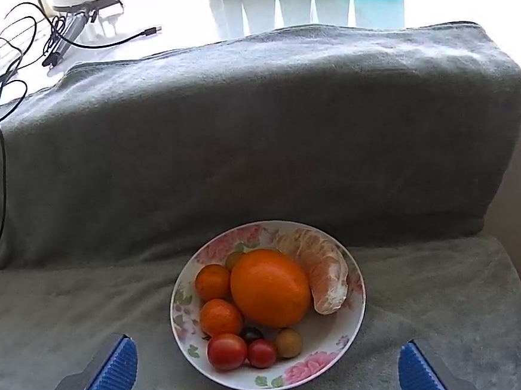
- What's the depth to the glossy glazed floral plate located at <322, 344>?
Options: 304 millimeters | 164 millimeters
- 304 millimeters
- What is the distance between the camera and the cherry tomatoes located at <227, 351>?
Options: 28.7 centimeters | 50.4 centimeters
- 28.7 centimeters
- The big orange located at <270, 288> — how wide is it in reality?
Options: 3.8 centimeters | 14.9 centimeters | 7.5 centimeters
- 7.5 centimeters
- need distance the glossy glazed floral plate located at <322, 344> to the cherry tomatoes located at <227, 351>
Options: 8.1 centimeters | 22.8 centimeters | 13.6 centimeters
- 8.1 centimeters
